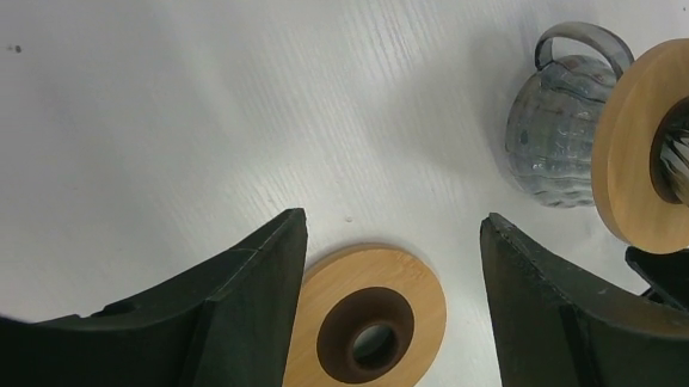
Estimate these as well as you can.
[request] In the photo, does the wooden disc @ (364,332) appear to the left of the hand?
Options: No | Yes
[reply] Yes
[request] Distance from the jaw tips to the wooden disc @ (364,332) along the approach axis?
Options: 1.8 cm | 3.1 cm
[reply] 3.1 cm
